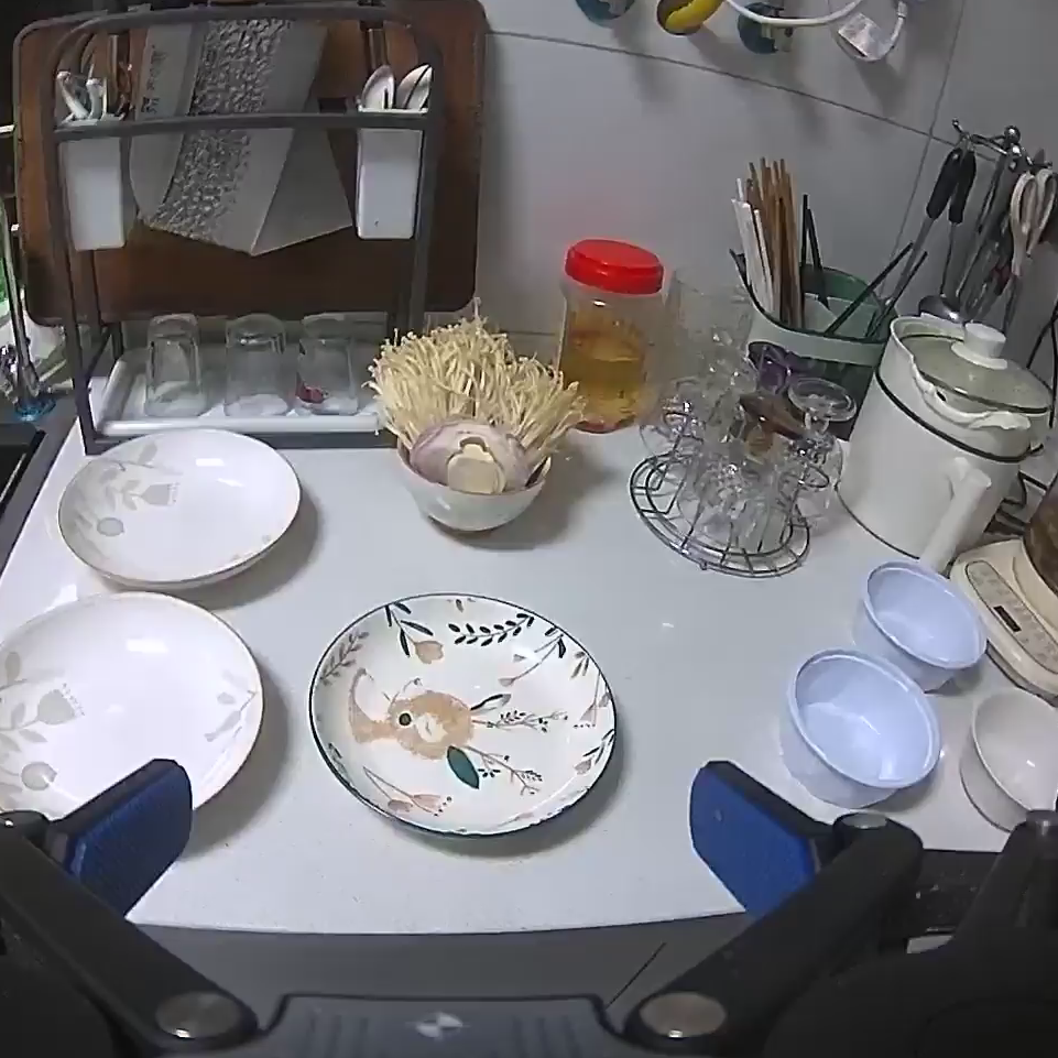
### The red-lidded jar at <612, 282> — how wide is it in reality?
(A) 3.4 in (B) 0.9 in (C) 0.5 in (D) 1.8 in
A

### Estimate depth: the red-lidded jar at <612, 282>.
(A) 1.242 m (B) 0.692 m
B

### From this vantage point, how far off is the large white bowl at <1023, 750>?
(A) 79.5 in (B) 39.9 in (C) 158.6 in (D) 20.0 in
D

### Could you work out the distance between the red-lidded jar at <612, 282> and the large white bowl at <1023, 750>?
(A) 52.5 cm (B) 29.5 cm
A

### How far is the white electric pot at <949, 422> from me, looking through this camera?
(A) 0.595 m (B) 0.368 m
A

